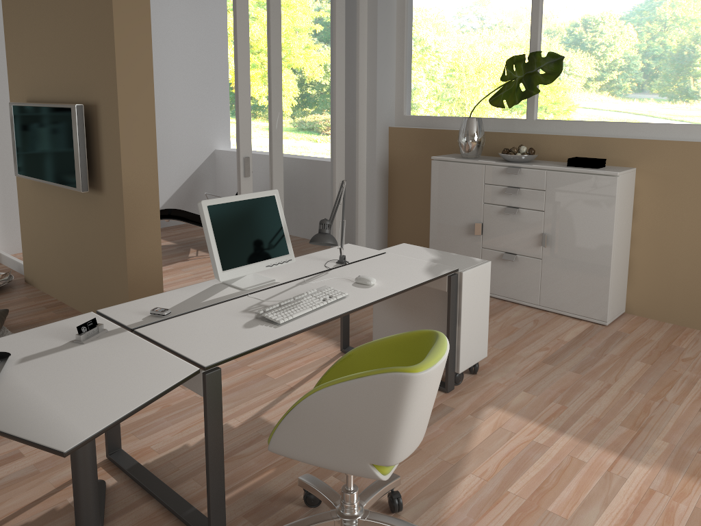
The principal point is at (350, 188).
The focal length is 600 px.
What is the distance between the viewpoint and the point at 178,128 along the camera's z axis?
7.35m

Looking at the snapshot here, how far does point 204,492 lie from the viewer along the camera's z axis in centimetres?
246

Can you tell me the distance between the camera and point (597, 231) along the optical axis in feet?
13.8

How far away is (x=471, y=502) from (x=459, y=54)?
384 centimetres

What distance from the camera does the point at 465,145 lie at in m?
4.89

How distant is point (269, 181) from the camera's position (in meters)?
4.90

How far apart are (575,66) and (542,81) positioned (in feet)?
1.37

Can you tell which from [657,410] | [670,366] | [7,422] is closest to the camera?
[7,422]

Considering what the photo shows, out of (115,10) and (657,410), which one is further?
(115,10)

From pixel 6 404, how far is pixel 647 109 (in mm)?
4250

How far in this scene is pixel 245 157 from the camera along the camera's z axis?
4.65 metres

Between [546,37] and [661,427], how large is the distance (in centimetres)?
300

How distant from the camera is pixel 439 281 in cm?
323

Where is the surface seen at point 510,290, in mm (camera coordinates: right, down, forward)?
(1251, 800, 4717)

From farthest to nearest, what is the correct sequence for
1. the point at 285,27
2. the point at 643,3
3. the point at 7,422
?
1. the point at 285,27
2. the point at 643,3
3. the point at 7,422

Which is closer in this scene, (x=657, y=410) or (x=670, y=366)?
(x=657, y=410)

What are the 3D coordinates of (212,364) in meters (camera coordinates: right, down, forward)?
(-0.47, 0.60, 2.07)

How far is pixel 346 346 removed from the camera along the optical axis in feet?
12.5

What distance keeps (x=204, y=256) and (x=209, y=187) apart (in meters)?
1.90

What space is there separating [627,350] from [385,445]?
2626 mm

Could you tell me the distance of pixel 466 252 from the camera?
495cm

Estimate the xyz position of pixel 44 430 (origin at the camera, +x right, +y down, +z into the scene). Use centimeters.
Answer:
(-84, 67, 166)

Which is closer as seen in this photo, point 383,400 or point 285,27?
point 383,400
